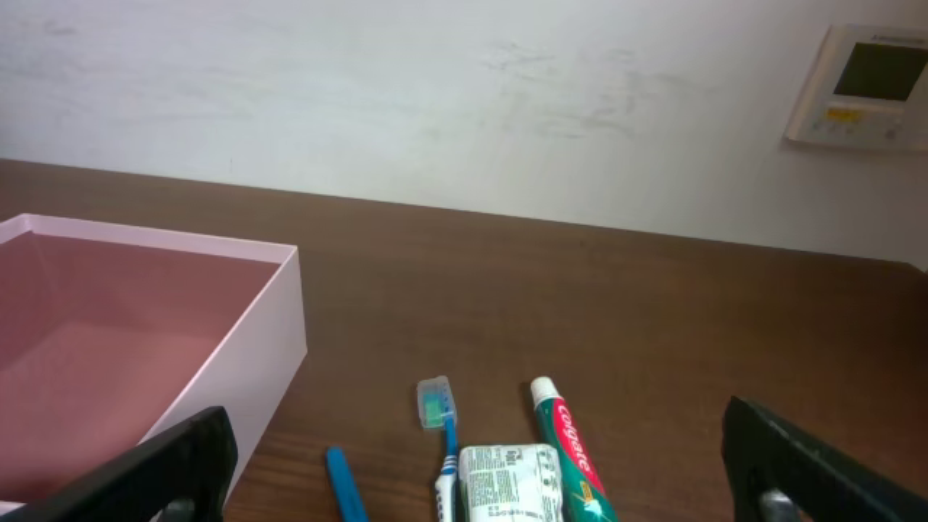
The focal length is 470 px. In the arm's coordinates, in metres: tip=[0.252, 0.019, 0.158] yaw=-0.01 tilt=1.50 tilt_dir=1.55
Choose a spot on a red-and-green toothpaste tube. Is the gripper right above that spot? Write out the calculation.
Red-and-green toothpaste tube: at (553, 408)
Where the gripper would land: below the image
Offset right in the image ≈ 0.074 m
Offset up in the image ≈ 0.155 m
Image right, in the arm's axes = (cos(yaw), sin(yaw)) = (cos(-0.01), sin(-0.01)) = (1.000, -0.010)
Image up, in the arm's axes = (-sin(yaw), cos(yaw)) = (0.010, 1.000)
Move = offset right * image right + offset up * image up = 0.074 * (1.000, -0.010) + 0.155 * (0.010, 1.000) = (0.076, 0.154) m
Target = tip + move = (0.252, 0.019) + (0.076, 0.154) = (0.328, 0.173) m
Length of the move = sqrt(0.076^2 + 0.154^2) = 0.172 m
Lined up (within 0.02 m)? 0.172 >= 0.02, so no
